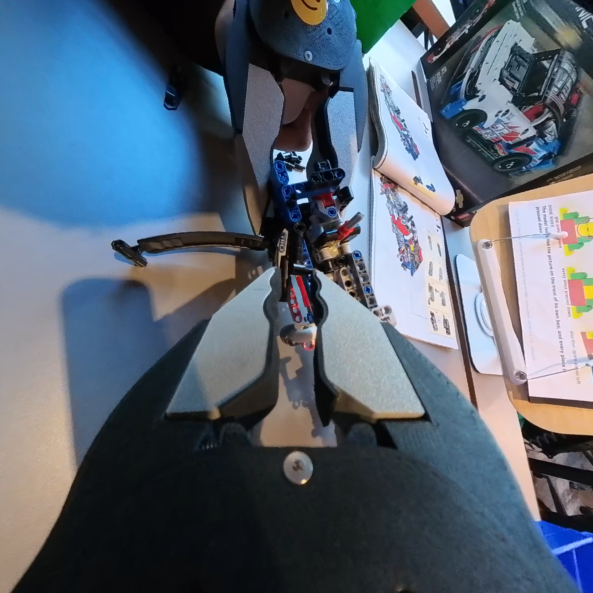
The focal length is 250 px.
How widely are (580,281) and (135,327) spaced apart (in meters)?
0.525

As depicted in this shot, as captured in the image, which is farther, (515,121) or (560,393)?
(515,121)

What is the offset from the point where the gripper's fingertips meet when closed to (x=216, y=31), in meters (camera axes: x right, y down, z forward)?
(-0.062, -0.193, 0.042)

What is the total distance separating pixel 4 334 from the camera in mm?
137

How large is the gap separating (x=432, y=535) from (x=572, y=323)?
1.496ft

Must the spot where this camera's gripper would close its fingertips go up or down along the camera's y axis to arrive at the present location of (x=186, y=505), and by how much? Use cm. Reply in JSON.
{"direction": "down", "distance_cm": 5.1}

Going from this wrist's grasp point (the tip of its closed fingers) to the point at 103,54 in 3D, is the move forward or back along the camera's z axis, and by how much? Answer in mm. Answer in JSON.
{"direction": "forward", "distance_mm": 48}

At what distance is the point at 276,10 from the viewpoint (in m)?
0.150

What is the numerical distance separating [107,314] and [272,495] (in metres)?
0.171

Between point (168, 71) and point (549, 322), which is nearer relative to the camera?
point (168, 71)

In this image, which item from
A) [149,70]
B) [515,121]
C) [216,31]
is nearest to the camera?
[216,31]

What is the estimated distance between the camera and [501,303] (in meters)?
0.358

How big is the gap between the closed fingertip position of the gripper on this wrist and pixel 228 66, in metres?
0.130

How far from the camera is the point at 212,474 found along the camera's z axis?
49 millimetres

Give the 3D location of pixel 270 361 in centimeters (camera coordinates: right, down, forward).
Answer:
(-0.8, 2.0, 7.8)

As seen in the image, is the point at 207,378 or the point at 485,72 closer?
the point at 207,378

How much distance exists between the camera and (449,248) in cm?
48.1

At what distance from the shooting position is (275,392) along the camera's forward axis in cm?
8.2

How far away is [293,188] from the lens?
5.98 inches

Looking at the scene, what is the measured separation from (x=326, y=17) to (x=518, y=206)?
387 millimetres

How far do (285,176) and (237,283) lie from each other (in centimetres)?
10.3

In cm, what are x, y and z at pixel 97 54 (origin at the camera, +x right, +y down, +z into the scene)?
(-15.9, -19.3, 19.8)

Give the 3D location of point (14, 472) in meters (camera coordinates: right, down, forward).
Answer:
(-0.146, 0.091, 0.128)

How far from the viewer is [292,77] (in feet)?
0.574

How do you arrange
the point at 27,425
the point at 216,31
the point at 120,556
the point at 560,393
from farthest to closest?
the point at 560,393, the point at 216,31, the point at 27,425, the point at 120,556

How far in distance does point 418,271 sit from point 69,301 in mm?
411

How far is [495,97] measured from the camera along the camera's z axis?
18.83 inches
